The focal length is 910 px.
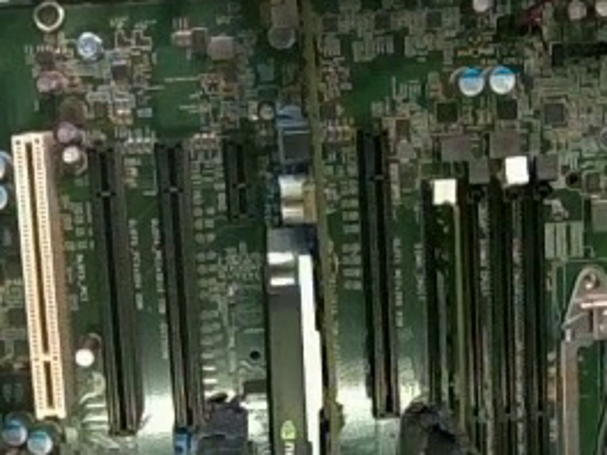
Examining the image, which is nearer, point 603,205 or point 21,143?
point 21,143

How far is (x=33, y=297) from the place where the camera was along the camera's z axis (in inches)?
10.61

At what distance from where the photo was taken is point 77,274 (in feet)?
0.922

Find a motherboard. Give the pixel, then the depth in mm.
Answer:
[237, 286], 284 mm

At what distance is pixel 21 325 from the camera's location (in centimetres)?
28.2

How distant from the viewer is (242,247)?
11.12 inches

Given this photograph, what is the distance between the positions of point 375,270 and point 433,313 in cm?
2.3

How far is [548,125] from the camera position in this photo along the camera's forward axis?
0.281m

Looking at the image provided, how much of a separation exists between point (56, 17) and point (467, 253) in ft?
0.476

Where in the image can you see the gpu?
(290, 400)

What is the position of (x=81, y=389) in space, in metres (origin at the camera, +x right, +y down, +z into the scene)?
(-0.069, 0.050, 0.286)

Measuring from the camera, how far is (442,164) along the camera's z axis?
28.1 centimetres

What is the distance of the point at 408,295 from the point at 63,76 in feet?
0.412

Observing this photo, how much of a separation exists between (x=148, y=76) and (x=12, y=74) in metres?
0.041

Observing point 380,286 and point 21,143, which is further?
point 380,286

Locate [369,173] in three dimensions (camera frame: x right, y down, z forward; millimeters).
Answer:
(20, -17, 275)

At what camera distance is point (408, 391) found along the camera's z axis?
11.47 inches

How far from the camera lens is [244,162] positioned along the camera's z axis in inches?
10.82
